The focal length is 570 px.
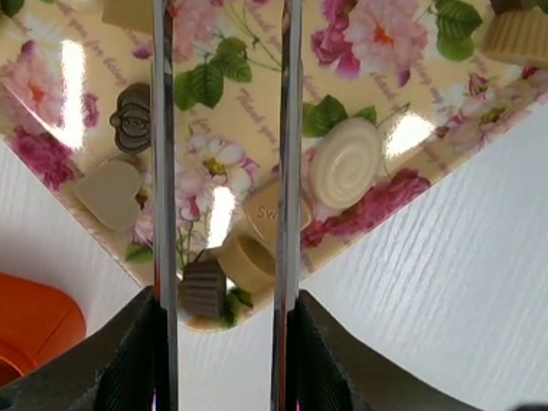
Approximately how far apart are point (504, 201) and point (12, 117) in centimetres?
20.9

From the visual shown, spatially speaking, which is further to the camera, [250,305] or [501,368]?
[501,368]

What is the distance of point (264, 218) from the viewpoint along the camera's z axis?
0.773 ft

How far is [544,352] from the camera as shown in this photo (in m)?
0.27

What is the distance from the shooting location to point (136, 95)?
0.22 meters

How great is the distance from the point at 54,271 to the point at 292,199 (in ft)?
0.52

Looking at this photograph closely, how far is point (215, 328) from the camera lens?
0.801ft

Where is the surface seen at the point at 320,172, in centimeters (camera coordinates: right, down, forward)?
(1.9, -1.3, 23.1)

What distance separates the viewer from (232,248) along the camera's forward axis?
23.6 centimetres

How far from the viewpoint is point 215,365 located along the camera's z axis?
268mm

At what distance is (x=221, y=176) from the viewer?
24.0 cm

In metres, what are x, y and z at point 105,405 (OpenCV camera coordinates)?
(-0.023, 0.027, 0.074)

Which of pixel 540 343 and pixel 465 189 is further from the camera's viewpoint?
pixel 540 343

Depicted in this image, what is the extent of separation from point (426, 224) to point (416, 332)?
0.172ft

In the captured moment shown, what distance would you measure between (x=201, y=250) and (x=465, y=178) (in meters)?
0.12

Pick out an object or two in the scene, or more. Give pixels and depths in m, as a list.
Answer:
- tray [407, 75]: 0.230 m

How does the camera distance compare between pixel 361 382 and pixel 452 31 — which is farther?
pixel 452 31

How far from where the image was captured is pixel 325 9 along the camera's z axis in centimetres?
22.2
